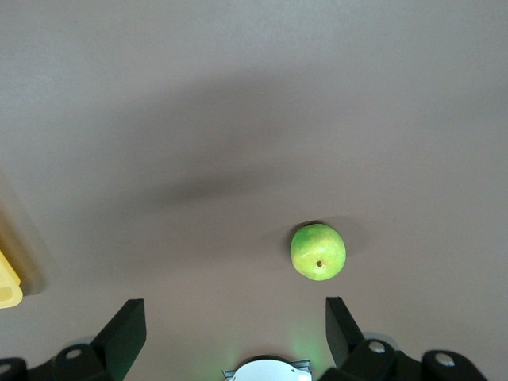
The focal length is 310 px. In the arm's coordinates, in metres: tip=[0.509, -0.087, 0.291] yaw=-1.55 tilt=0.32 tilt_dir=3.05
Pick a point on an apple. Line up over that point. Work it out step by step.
Apple: pixel (318, 249)
Where the gripper would land: (253, 144)
Error right in the picture ≈ 0.092 m
Error up in the picture ≈ -0.135 m
Picture right, in the arm's axes = (cos(yaw), sin(yaw)) = (cos(-1.55), sin(-1.55)) = (0.021, -1.000)
Picture up, in the arm's axes = (-sin(yaw), cos(yaw)) = (1.000, 0.021)
Move = error right · picture right + error up · picture up = 0.092 · (0.021, -1.000) + (-0.135) · (1.000, 0.021) = (-0.133, -0.095) m
New position = tip + move = (0.509, -0.087) + (-0.133, -0.095) = (0.376, -0.182) m
Length of the move = √((-0.133)² + (-0.095)²) = 0.163 m
Lined up to begin with (within 0.02 m)? 0.163 ≥ 0.02, so no
